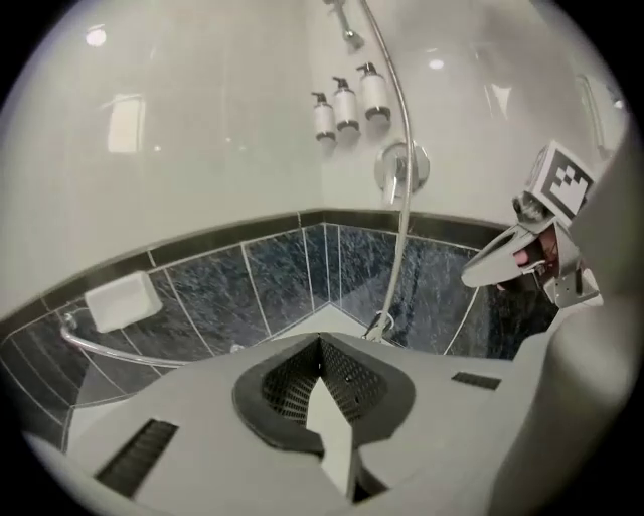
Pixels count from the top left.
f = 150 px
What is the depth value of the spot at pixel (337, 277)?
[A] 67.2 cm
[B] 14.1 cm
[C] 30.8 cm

A

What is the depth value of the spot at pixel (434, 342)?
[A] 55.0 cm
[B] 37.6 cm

B

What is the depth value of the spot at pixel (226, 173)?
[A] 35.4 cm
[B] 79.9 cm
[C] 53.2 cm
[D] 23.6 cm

A

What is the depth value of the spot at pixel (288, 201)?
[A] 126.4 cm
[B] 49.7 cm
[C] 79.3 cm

B

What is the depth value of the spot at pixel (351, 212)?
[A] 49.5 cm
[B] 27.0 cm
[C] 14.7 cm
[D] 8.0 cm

A

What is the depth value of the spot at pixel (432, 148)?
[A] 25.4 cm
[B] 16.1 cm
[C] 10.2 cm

A

